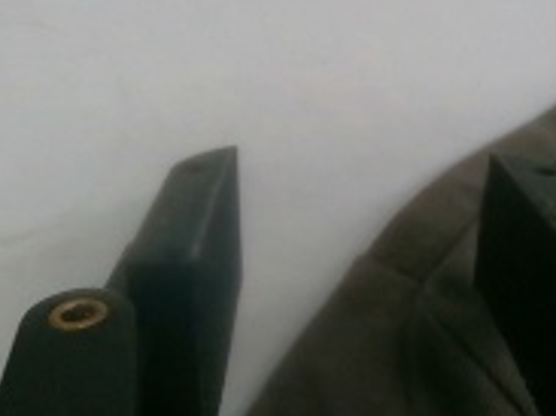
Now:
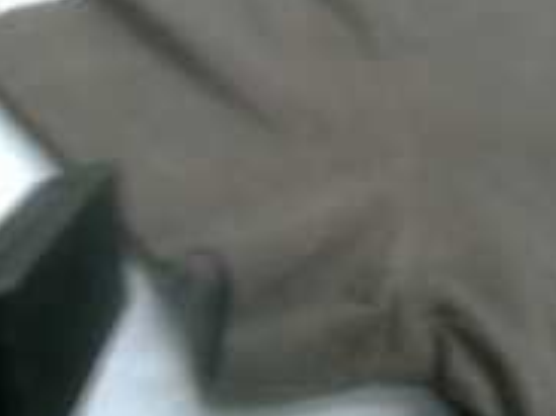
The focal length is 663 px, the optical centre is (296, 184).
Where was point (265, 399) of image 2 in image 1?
out of view
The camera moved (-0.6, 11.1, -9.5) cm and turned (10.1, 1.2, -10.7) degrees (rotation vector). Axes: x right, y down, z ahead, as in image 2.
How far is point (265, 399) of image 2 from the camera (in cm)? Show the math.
In image 1: out of view, so can't triangulate
Depth by eye ~ 12.3 cm
